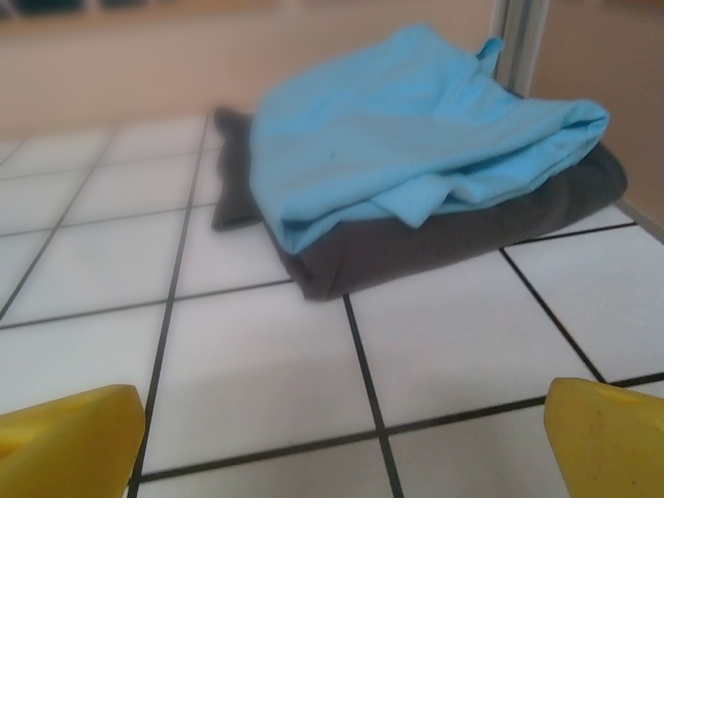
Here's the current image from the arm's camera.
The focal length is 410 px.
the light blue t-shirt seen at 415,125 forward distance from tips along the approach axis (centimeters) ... 22.4
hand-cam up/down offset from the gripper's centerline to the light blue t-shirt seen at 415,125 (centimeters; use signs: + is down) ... -2.6
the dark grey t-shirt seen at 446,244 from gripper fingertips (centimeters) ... 15.1
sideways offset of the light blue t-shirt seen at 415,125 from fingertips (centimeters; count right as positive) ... 5.5
